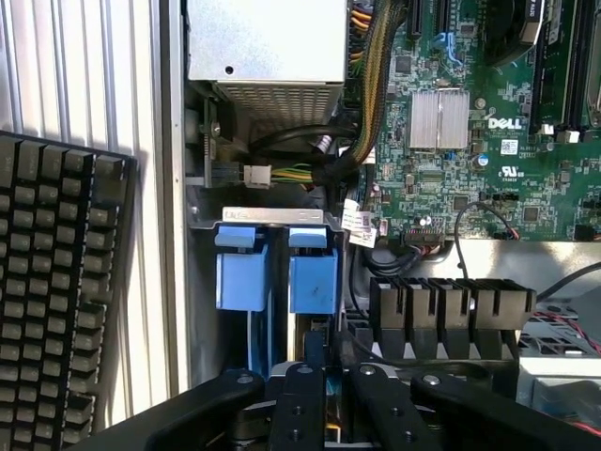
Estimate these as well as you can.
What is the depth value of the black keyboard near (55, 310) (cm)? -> About 30.7 cm.
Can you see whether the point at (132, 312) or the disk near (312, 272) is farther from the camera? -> Farther: the point at (132, 312)
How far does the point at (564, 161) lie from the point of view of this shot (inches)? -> About 11.5 in.
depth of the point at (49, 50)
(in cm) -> It's 31.0 cm away.
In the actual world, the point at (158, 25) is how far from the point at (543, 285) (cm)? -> Approximately 39.6 cm.
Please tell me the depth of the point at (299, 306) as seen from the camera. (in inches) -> The point at (299, 306) sits about 6.6 in away.
